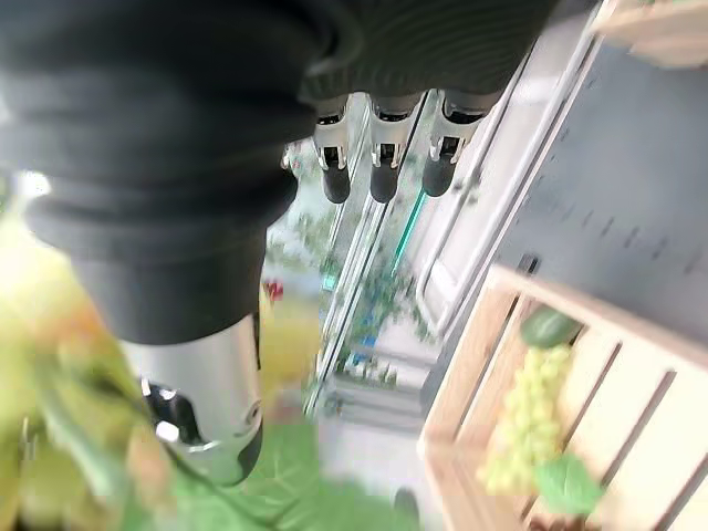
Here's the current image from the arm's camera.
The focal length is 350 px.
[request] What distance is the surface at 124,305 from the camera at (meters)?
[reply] Roughly 0.060 meters from the viewpoint.
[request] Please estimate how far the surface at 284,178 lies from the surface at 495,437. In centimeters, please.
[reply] 58.0 centimeters
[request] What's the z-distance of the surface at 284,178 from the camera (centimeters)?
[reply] Roughly 6.4 centimeters from the viewpoint.
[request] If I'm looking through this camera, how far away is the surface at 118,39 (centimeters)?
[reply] Approximately 4.0 centimeters.
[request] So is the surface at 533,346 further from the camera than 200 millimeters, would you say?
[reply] Yep.
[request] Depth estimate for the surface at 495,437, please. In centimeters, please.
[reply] Around 52.4 centimeters.
